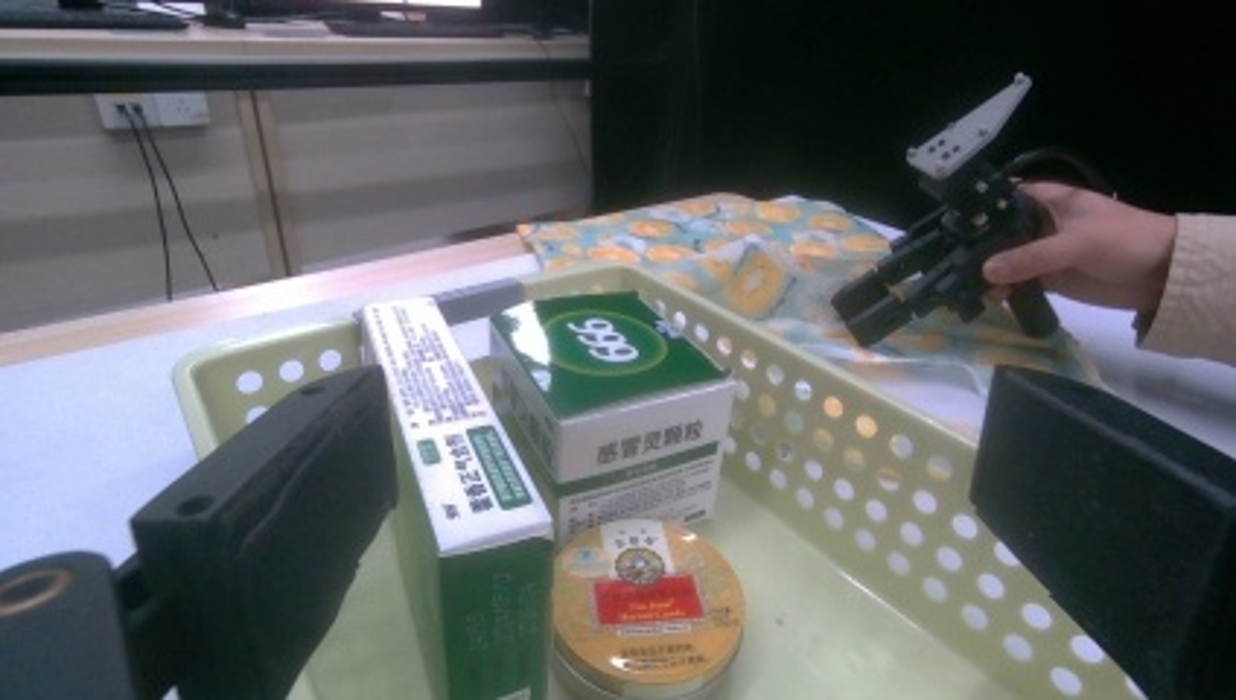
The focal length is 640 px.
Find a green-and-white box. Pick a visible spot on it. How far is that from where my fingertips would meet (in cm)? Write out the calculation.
Where the fingertips would meet: pixel (672, 392), depth: about 11.4 cm
Green-and-white box: pixel (616, 395), depth: about 23.6 cm
Forward = object depth - fingertip depth = 23.6 - 11.4 = 12.2 cm
Right of the fingertips: about -1.0 cm
Down from the fingertips: about 0.9 cm
Distance = sqrt(forward^2 + right^2 + down^2) = sqrt(12.2^2 + (-1.0)^2 + 0.9^2) = 12.3 cm
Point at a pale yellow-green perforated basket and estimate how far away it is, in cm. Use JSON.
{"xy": [899, 611], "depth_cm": 25.0}
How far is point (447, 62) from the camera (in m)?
1.164
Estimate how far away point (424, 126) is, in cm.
157.0
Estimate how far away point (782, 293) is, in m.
0.511
